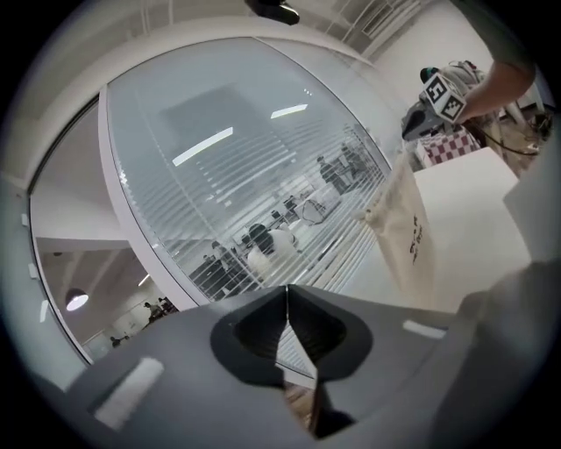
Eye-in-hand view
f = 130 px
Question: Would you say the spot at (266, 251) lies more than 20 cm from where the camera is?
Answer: Yes

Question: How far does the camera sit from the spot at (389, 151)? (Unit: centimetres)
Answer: Approx. 64.4 cm

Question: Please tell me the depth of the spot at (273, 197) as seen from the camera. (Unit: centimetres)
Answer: Approx. 41.0 cm

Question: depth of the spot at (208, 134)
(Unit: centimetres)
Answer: Approx. 36.2 cm

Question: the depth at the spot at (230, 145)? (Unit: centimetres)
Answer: Approx. 38.4 cm

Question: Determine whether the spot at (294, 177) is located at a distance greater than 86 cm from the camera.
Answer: No

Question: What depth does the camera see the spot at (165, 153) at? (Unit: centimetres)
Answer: Approx. 30.9 cm

